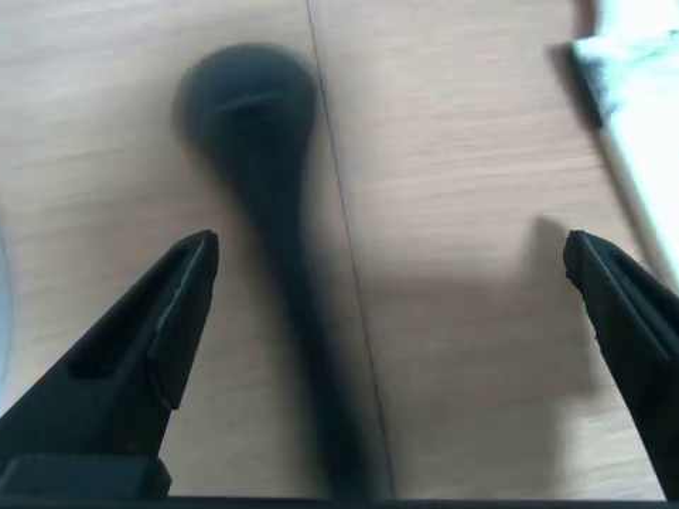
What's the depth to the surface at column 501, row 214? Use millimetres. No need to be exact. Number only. 143
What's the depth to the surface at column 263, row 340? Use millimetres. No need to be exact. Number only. 139
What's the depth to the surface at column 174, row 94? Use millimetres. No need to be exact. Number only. 156
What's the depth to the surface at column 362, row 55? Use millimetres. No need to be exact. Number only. 156
